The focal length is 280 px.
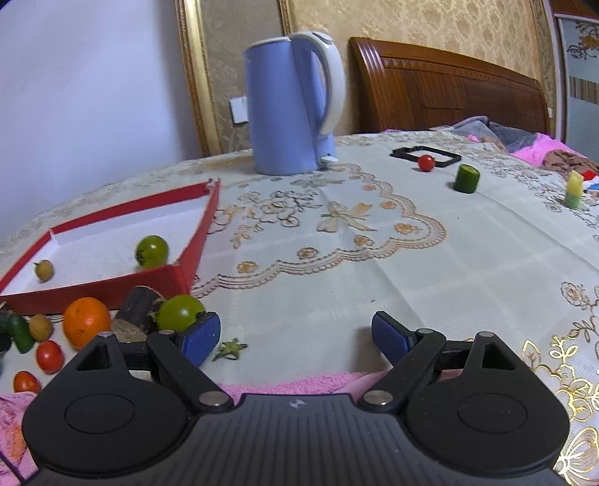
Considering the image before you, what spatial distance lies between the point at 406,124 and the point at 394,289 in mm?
1008

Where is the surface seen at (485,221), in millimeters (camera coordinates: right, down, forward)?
(196, -30, 243)

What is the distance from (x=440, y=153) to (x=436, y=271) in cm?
37.9

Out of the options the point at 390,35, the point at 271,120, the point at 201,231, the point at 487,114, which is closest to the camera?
the point at 201,231

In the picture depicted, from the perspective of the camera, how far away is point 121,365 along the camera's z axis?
6.5 cm

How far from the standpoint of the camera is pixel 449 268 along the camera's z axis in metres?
0.19

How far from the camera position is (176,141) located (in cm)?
89.7

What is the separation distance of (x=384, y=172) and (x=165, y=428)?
1.351ft

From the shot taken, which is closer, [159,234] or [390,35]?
[159,234]

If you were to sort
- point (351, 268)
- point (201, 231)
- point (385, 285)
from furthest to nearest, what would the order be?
point (201, 231) > point (351, 268) > point (385, 285)

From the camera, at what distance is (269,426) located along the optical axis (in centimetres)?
4.8

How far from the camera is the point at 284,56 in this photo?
1.129 ft

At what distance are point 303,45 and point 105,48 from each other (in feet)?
2.90

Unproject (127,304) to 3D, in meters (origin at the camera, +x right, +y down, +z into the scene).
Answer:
(-0.113, 0.036, 0.159)

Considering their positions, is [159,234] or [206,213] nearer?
[206,213]

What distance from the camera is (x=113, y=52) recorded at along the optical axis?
2.129 feet

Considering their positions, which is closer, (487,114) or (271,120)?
(271,120)

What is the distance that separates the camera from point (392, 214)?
0.912 feet

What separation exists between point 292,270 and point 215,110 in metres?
0.81

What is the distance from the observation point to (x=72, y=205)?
551 millimetres

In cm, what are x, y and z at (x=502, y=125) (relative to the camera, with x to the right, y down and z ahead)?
(115.5, -70.8, 114.9)

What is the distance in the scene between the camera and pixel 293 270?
22.0 cm

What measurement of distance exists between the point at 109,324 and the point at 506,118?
185.6cm
